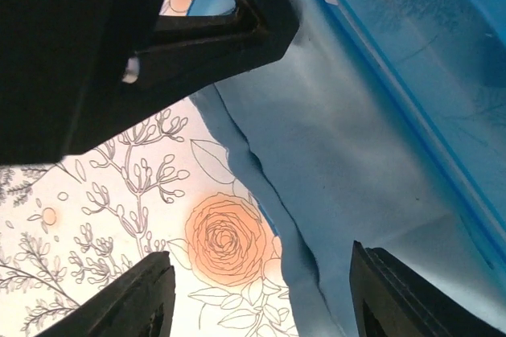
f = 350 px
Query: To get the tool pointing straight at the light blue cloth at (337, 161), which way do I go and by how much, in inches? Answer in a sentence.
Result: Go 1.0 in right and 0.4 in up.
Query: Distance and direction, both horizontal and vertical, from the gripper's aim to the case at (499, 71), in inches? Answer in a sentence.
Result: Move 3.0 in right and 1.8 in up to align with the case at (499, 71).
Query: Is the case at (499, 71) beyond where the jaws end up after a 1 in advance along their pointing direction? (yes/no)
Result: yes
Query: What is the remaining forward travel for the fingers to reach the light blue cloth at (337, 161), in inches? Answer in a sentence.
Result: The light blue cloth at (337, 161) is 1.7 in ahead.
